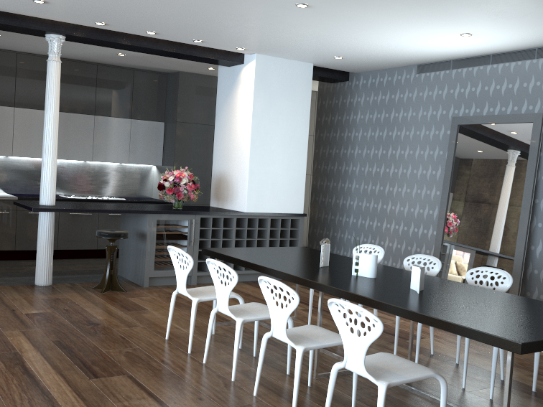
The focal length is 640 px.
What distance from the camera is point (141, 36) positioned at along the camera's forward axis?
7.61 m

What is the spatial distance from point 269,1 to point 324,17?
2.35ft

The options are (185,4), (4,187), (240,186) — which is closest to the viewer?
(185,4)

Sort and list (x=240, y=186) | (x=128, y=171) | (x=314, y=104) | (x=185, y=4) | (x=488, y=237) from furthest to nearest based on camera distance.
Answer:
1. (x=314, y=104)
2. (x=128, y=171)
3. (x=240, y=186)
4. (x=488, y=237)
5. (x=185, y=4)

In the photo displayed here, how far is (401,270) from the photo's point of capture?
5.39 metres

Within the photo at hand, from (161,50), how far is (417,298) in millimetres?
4963

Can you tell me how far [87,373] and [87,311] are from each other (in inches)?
73.3

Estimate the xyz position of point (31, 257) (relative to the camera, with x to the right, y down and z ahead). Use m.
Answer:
(-3.45, 0.77, 9.04)

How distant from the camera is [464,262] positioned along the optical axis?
7.45m

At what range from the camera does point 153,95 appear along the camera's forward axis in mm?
10291

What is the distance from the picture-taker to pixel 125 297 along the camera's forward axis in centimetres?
699

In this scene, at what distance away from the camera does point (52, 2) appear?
240 inches

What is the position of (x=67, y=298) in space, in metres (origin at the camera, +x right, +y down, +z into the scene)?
(-2.18, 1.02, 6.71)

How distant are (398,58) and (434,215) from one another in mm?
2015

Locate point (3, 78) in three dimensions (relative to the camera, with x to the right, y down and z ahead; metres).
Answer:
(-3.85, -1.80, 8.99)

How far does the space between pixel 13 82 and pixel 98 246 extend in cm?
270

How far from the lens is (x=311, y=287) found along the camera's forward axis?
181 inches

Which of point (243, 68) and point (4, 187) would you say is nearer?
point (243, 68)

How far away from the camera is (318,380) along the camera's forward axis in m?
4.67

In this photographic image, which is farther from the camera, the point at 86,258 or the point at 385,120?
the point at 86,258

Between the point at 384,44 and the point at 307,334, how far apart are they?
4142 mm

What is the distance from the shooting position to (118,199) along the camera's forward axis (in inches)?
382

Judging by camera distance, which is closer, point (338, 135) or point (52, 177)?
point (52, 177)
